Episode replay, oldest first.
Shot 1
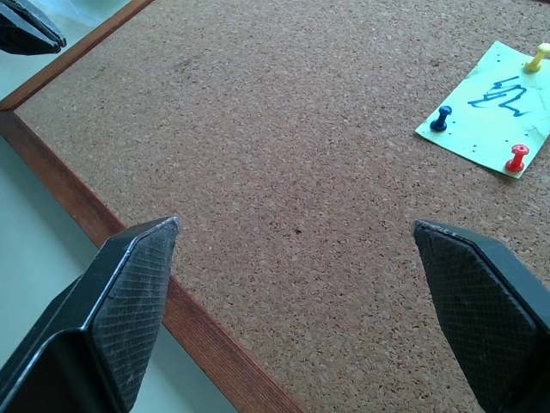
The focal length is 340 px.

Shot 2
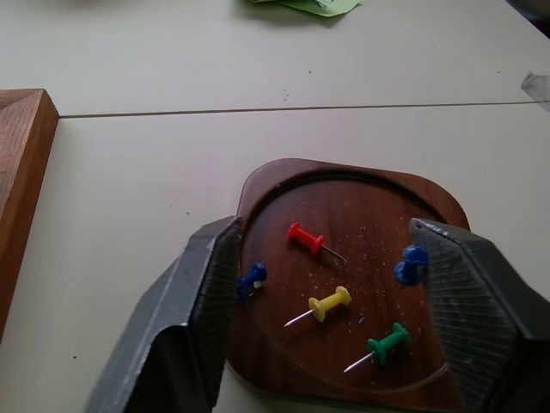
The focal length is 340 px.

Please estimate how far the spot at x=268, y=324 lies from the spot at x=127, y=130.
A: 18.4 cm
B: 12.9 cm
B
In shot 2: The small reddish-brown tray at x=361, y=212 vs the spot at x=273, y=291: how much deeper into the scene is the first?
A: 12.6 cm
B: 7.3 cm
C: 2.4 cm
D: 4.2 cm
C
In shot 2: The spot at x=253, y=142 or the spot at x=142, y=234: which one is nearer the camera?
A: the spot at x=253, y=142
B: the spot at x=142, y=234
B
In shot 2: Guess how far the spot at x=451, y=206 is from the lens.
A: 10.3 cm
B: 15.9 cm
B
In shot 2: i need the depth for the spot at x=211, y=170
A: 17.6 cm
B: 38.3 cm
A
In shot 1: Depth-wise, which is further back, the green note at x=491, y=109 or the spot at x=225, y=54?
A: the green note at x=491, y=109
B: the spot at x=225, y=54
B
